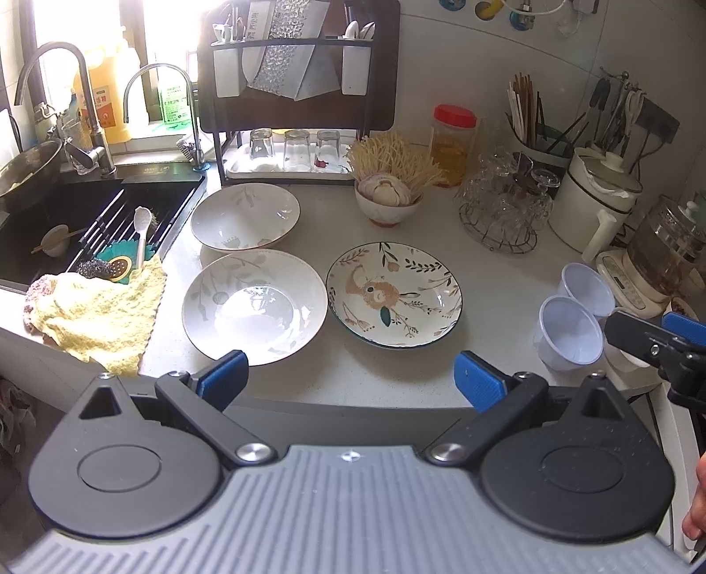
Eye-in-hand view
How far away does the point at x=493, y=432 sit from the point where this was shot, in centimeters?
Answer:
6.5 centimeters
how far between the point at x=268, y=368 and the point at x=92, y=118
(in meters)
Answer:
0.742 meters
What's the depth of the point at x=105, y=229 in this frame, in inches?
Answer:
23.1 inches
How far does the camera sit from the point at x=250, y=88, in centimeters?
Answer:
53.8 centimeters
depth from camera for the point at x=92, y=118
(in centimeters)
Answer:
53.7 centimeters
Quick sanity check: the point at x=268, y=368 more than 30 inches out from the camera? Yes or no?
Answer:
No
